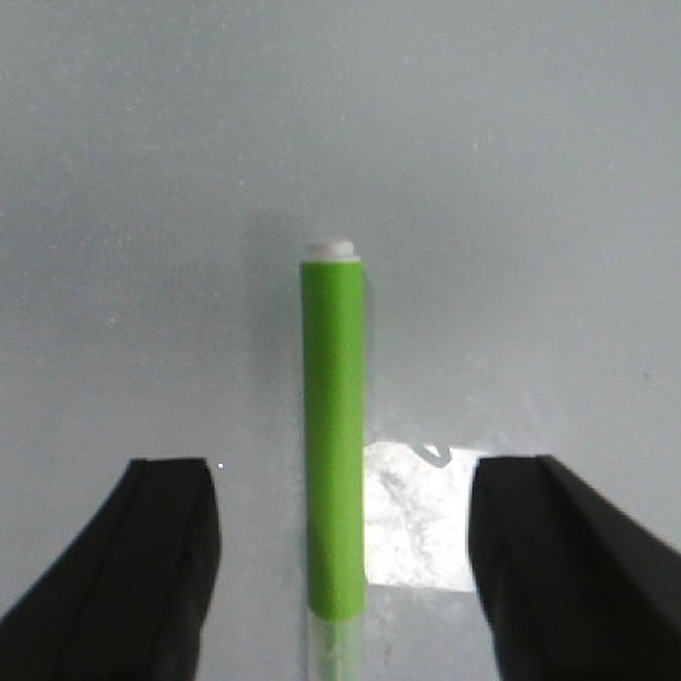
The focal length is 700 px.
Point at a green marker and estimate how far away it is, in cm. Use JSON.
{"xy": [332, 268], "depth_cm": 17.1}
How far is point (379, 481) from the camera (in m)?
0.19
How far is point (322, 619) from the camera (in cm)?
19.4
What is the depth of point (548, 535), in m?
0.09
